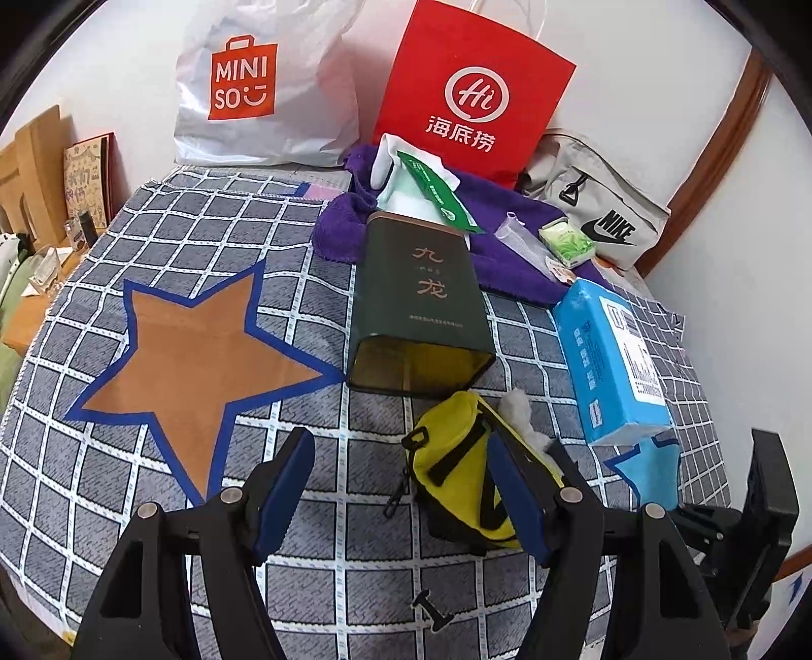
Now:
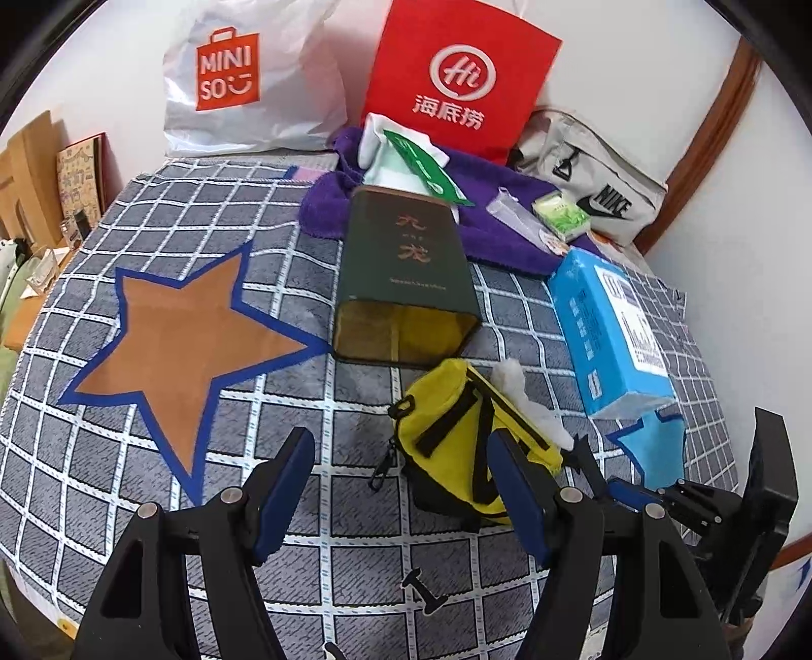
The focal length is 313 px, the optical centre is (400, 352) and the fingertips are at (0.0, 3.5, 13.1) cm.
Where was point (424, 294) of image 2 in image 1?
[441, 331]
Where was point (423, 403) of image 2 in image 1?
[436, 435]
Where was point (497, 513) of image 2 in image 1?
[503, 538]
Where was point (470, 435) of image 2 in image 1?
[479, 464]
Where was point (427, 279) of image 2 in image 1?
[445, 316]
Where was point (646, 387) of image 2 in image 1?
[645, 417]
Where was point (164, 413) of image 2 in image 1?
[177, 436]
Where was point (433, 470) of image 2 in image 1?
[443, 498]
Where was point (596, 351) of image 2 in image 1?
[598, 381]
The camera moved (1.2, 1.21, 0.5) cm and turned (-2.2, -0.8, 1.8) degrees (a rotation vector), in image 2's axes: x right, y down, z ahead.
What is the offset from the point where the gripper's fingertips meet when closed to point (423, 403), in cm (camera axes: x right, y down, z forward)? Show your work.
In image 1: (436, 435)
Lens distortion: too large to triangulate
Depth ≈ 16.7 cm
Right of the camera = (x - centre x) × depth / focal length = (423 - 400) × 16.7 / 313 = 1.2 cm
Down from the camera = (y - centre y) × depth / focal length = (403 - 352) × 16.7 / 313 = 2.7 cm
From the fingertips = (right, down, depth) - fingertips = (1.2, 2.7, 16.7) - (0.0, 3.5, 13.1) = (1.2, -0.8, 3.6) cm
Is that point where the fingertips would close? no
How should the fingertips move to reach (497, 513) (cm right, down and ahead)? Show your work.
In image 1: (503, 538)
Lens distortion: too large to triangulate
Depth ≈ 15.2 cm
Right of the camera ≈ 5.4 cm
Down from the camera ≈ 8.9 cm
From the fingertips = (right, down, depth) - fingertips = (5.4, 8.9, 15.2) - (0.0, 3.5, 13.1) = (5.4, 5.4, 2.1) cm
Is that point where the fingertips would close? no
